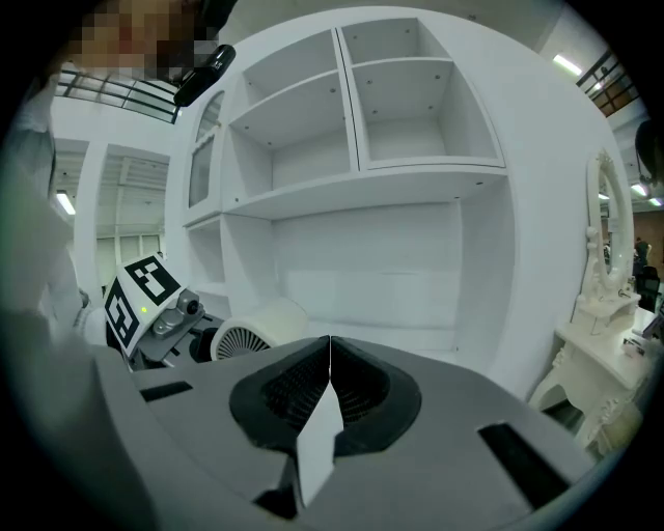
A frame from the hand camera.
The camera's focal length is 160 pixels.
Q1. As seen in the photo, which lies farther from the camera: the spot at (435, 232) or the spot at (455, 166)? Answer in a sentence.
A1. The spot at (435, 232) sits farther back.

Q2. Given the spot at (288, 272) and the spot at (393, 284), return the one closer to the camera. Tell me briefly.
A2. The spot at (393, 284), it seems.

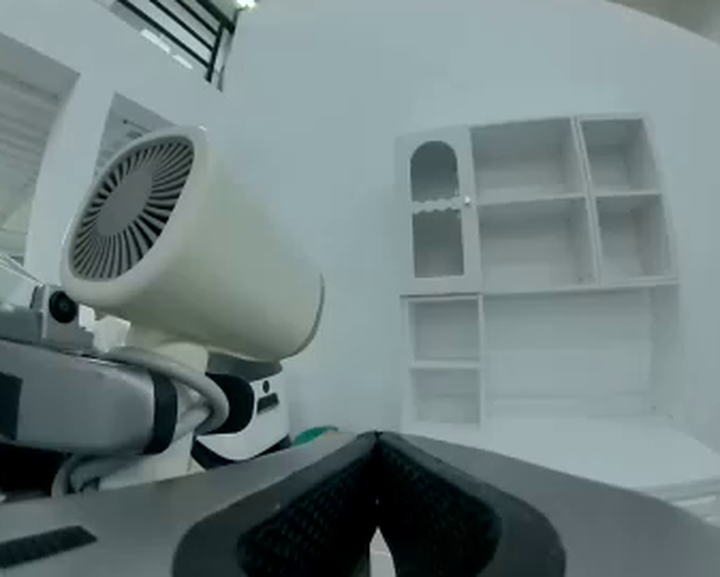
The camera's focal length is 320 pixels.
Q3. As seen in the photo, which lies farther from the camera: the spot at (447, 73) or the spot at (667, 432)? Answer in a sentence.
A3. The spot at (447, 73) sits farther back.

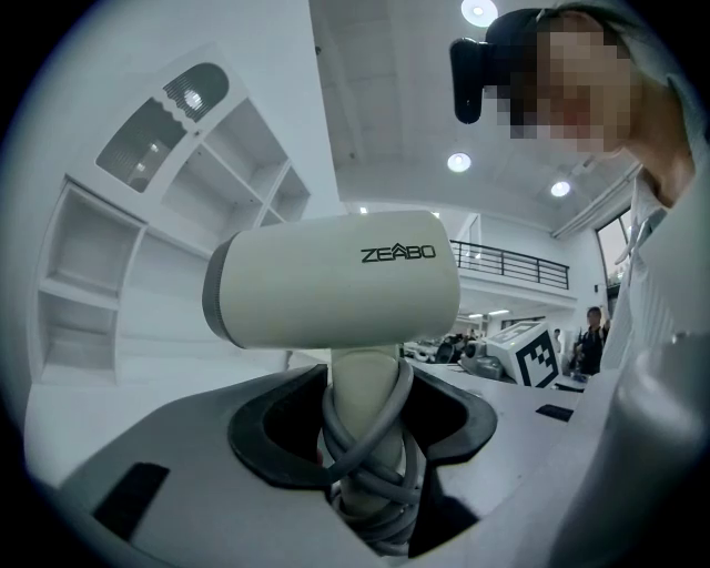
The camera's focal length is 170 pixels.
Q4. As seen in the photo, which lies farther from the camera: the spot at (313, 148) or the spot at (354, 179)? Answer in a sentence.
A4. The spot at (354, 179) sits farther back.

